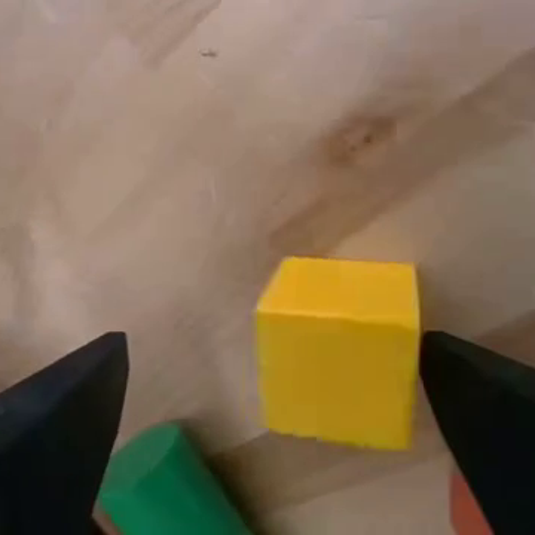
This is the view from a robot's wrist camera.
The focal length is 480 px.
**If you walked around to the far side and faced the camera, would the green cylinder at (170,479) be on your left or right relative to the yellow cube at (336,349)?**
Right.

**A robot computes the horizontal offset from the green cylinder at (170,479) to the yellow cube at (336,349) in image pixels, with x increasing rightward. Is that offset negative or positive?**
Positive.

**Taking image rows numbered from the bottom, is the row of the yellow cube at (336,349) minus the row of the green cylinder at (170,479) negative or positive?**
Positive.

